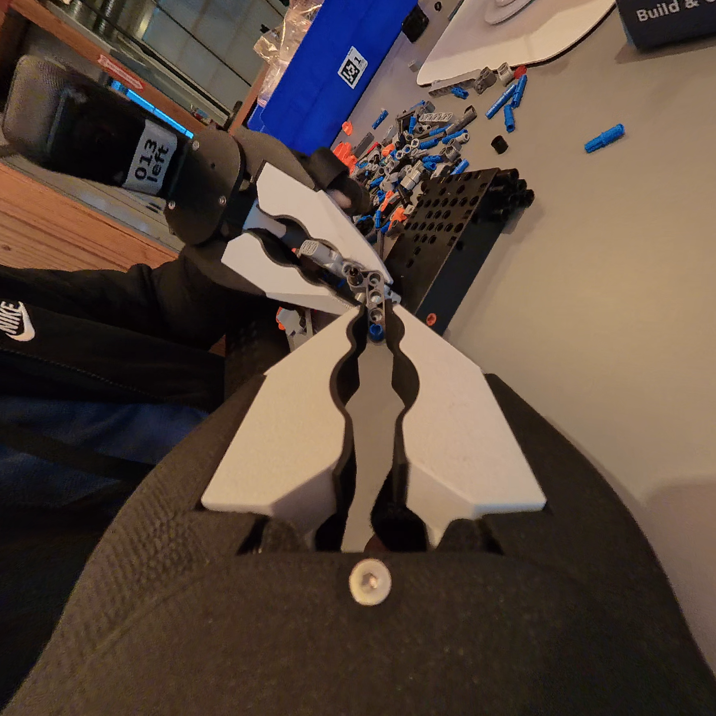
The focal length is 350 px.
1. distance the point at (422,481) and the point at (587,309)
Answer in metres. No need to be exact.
Roughly 0.11 metres in a straight line.
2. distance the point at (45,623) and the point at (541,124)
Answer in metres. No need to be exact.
Roughly 0.40 metres in a straight line.
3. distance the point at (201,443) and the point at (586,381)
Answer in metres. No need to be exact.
Roughly 0.13 metres in a straight line.
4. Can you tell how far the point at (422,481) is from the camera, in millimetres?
Its depth is about 70 millimetres.
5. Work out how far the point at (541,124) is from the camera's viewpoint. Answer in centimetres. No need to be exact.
Looks like 19 centimetres.
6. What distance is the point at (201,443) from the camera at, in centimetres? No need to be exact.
The point at (201,443) sits about 8 centimetres away.
